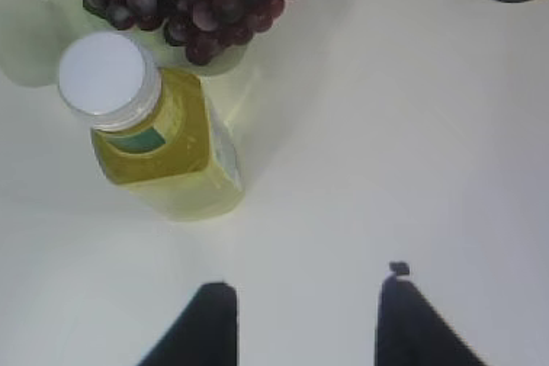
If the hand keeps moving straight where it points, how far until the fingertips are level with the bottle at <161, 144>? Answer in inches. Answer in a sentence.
The gripper's remaining advance to be level with the bottle at <161, 144> is 8.9 in.
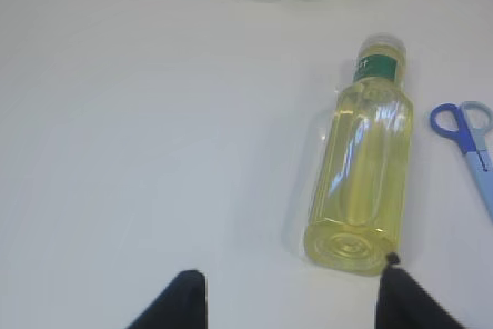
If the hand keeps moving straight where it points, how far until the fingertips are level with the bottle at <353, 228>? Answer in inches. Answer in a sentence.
The gripper's remaining advance to be level with the bottle at <353, 228> is 8.2 in.
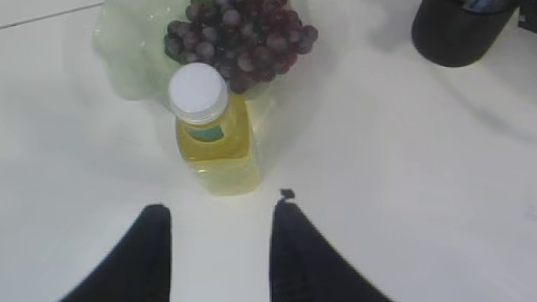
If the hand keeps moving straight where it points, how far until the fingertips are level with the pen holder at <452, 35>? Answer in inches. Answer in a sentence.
The gripper's remaining advance to be level with the pen holder at <452, 35> is 15.0 in.
